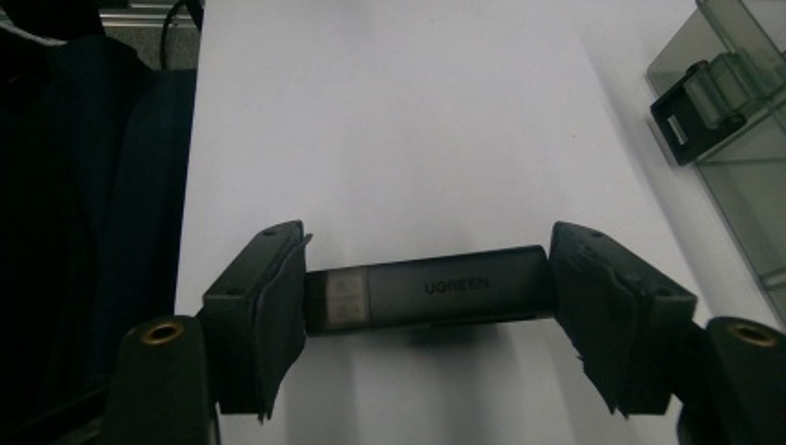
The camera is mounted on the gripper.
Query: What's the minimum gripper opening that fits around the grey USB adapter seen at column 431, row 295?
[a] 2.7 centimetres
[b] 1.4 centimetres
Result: b
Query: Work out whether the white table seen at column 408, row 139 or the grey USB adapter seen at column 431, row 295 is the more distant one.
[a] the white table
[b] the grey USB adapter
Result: a
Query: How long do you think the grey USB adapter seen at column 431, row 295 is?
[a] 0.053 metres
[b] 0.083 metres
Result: a
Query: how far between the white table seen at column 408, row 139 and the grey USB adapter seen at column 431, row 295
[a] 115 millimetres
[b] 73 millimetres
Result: b
